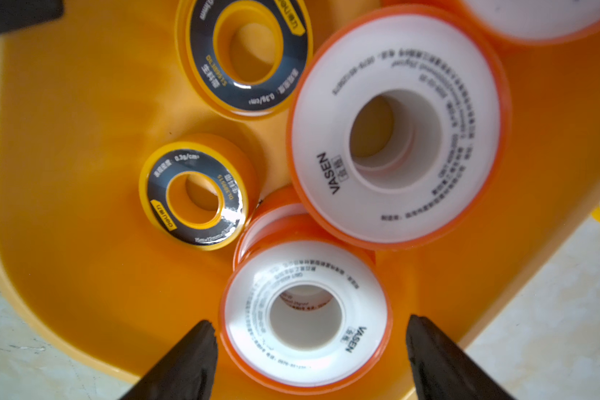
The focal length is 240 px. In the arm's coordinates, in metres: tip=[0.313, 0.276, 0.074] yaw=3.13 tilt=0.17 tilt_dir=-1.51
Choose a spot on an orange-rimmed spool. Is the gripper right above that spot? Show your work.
Orange-rimmed spool: at (365, 307)
Where the gripper would land: (315, 303)
Error right in the picture ≈ 0.021 m
Error up in the picture ≈ 0.004 m
Picture right, in the arm's axes = (cos(yaw), sin(yaw)) = (cos(3.13), sin(3.13)) = (-1.000, 0.012)
Picture up, in the arm's axes = (-sin(yaw), cos(yaw)) = (-0.012, -1.000)
Move = error right × picture right + error up × picture up = 0.021 × (-1.000, 0.012) + 0.004 × (-0.012, -1.000) = (-0.021, -0.004) m
New position = tip + move = (0.313, 0.276) + (-0.021, -0.004) = (0.292, 0.272) m
Distance to move = √((-0.021)² + (-0.004)²) = 0.021 m
Lined up (within 0.02 m)? 0.021 ≥ 0.02, so no
